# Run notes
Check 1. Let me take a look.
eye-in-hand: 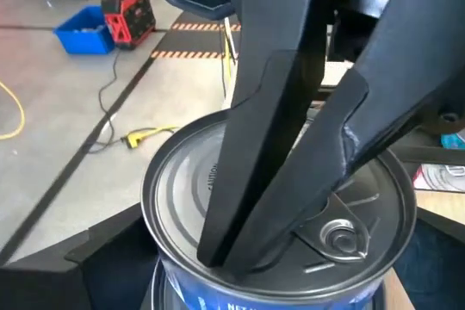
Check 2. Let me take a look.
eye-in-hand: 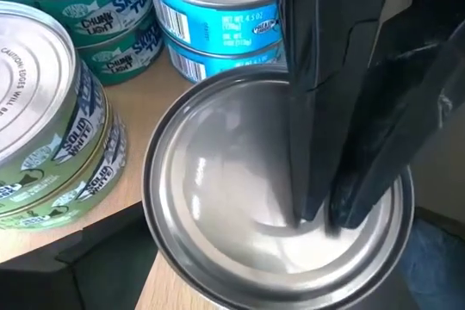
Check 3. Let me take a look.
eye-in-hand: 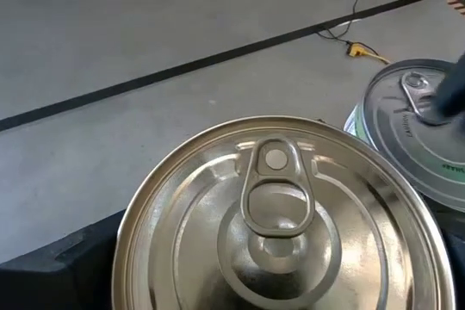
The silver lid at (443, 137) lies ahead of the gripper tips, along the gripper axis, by 3.0 cm.
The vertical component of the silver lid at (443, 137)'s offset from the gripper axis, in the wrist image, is 2.0 cm up.
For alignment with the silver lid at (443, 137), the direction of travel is right.
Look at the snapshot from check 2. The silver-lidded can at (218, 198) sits 2.1 cm from the gripper's fingertips.
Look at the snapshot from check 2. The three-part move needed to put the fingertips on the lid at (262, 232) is 0.4 cm to the left, 0.7 cm down and 0.8 cm back.
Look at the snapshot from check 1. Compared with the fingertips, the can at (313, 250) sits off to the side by 0.8 cm to the right.
